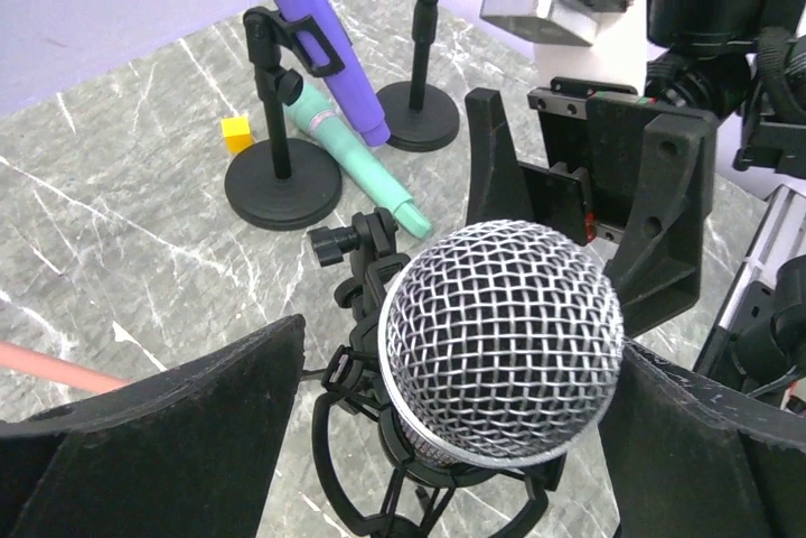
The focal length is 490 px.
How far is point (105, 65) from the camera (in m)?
0.542
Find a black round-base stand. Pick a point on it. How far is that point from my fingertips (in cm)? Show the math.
Where the fingertips would meet: at (444, 329), depth ~ 14.9 cm
Black round-base stand: at (279, 204), depth ~ 47.3 cm
Ahead = object depth - fingertip depth = 47.3 - 14.9 = 32.4 cm
Right of the fingertips ~ -17.6 cm
Down from the fingertips ~ -8.4 cm
Straight-line distance = sqrt(ahead**2 + right**2 + down**2) = sqrt(32.4**2 + (-17.6)**2 + (-8.4)**2) = 37.8 cm
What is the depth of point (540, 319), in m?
0.095
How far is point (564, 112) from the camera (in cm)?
24.8
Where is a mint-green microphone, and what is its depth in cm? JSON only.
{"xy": [312, 114], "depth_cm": 51.5}
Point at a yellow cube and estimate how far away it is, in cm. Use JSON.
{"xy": [236, 129], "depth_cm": 50.1}
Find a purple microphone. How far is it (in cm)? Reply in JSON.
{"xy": [348, 84], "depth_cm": 38.1}
